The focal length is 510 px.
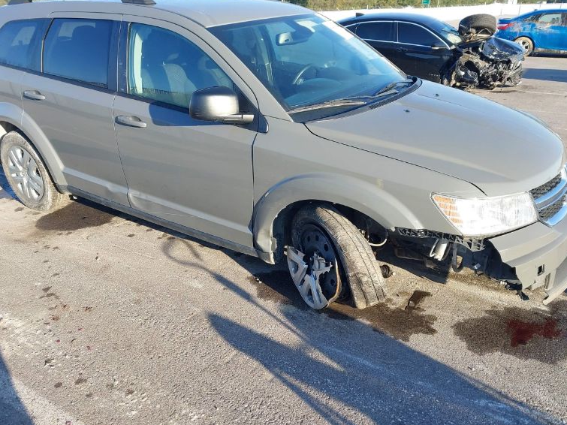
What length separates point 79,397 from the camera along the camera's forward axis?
281 centimetres

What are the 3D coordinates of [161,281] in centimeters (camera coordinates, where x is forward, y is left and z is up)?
(392, 94, -54)

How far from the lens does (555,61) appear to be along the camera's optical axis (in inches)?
616

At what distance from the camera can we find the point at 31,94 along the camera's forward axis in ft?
14.8

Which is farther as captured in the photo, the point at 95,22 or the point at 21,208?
the point at 21,208

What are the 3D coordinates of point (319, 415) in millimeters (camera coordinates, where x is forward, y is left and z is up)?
(2614, -187, -1052)

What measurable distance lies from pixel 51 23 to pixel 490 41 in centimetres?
962

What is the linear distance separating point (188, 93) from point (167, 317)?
1563mm

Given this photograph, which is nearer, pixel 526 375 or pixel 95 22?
pixel 526 375

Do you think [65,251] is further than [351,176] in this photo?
Yes

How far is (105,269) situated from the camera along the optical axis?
13.6ft

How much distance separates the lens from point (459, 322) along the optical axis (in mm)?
3303

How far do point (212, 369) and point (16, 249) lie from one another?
101 inches

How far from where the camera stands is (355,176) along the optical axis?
294 centimetres

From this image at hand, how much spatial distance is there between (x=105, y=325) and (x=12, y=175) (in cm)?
274

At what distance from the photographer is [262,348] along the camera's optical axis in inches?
124

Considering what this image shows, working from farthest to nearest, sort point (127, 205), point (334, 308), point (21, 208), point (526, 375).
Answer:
point (21, 208) → point (127, 205) → point (334, 308) → point (526, 375)

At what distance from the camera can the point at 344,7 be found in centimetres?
6435

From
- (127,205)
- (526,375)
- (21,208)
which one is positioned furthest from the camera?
(21,208)

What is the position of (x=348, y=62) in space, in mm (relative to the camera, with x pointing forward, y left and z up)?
(3949, -508, 1164)

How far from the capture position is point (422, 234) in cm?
285

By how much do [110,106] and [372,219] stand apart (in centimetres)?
221

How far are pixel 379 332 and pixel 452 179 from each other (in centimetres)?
111
